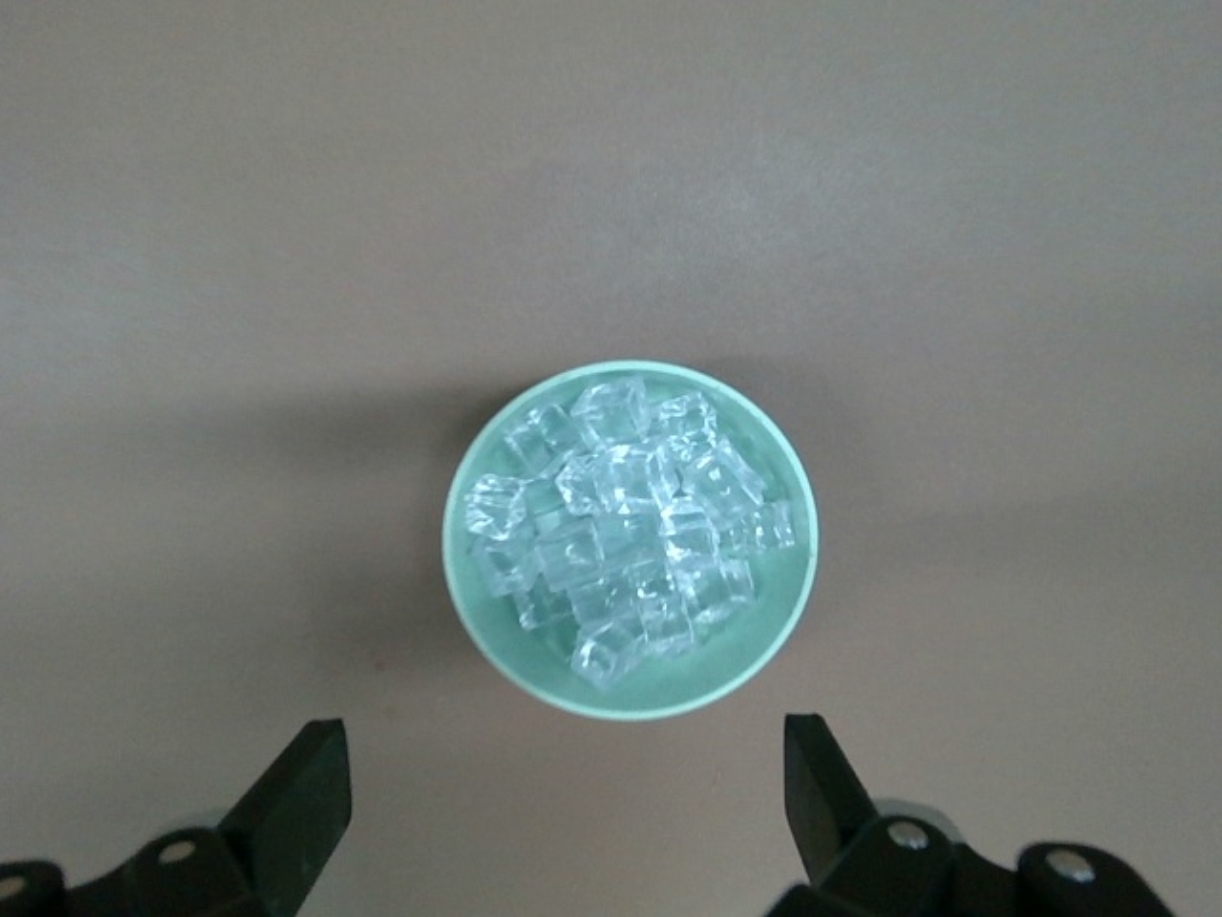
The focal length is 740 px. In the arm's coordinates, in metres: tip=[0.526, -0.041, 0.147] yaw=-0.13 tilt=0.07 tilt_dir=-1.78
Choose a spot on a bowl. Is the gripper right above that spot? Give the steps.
Bowl: pixel (501, 661)
Spot straight below the gripper: (584, 565)
Error right in the image ≈ -0.031 m
Error up in the image ≈ -0.031 m
Image right, in the arm's axes = (cos(yaw), sin(yaw)) = (cos(-0.13), sin(-0.13)) = (0.992, -0.130)
Image up, in the arm's axes = (-sin(yaw), cos(yaw)) = (0.130, 0.992)
Move = error right * image right + error up * image up = -0.031 * (0.992, -0.130) + (-0.031) * (0.130, 0.992) = (-0.035, -0.027) m
New position = tip + move = (0.526, -0.041) + (-0.035, -0.027) = (0.491, -0.068) m
Length of the move = sqrt((-0.035)^2 + (-0.027)^2) = 0.044 m
Lined up (within 0.02 m)? 0.044 >= 0.02, so no
